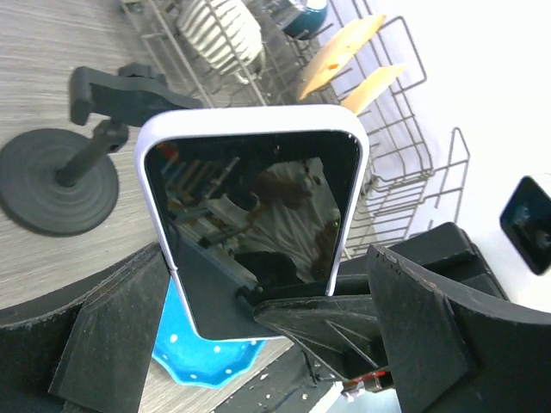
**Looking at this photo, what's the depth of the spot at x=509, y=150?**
~65.0 cm

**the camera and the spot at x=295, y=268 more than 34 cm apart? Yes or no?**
no

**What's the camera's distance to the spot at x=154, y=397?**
~36.7 cm

